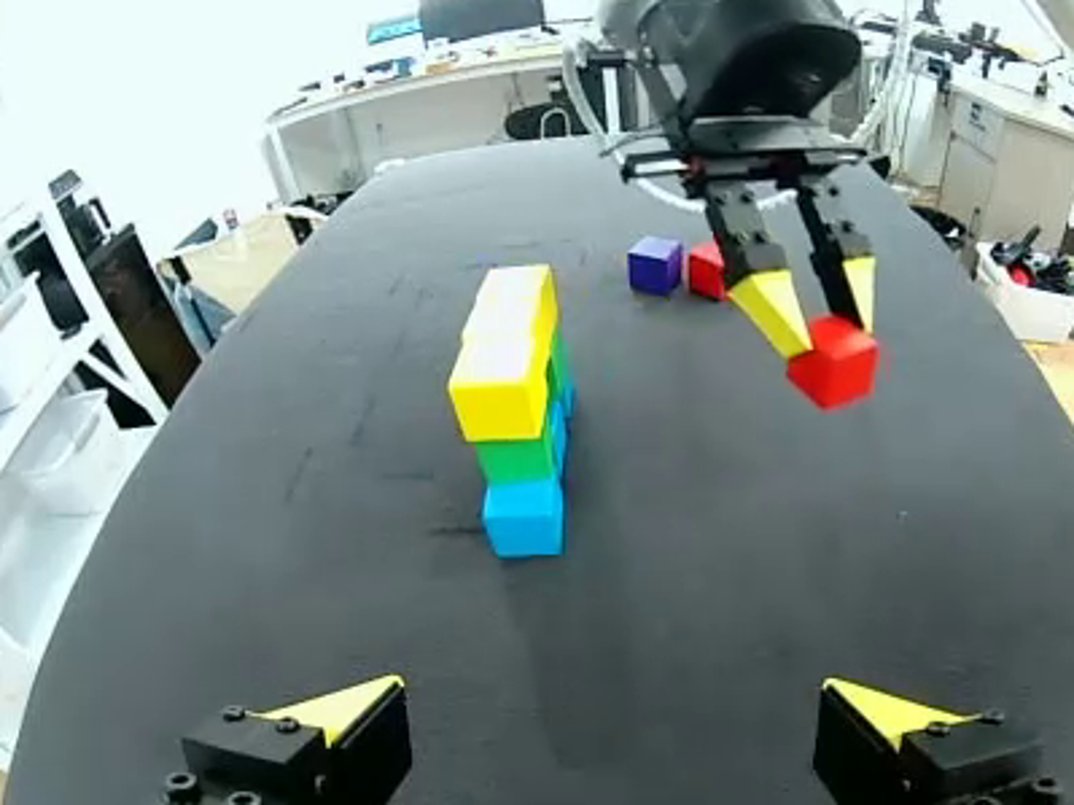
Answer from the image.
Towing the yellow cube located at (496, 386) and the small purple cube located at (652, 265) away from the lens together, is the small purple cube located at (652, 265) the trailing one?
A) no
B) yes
A)
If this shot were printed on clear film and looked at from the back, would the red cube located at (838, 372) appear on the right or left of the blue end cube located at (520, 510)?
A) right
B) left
B)
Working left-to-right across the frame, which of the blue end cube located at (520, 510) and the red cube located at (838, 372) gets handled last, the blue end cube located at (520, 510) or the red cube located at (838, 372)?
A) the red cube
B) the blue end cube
A)
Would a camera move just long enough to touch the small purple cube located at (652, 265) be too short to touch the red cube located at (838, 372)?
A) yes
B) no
B)
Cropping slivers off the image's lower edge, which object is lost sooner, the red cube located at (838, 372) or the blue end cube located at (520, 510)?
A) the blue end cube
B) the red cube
A)
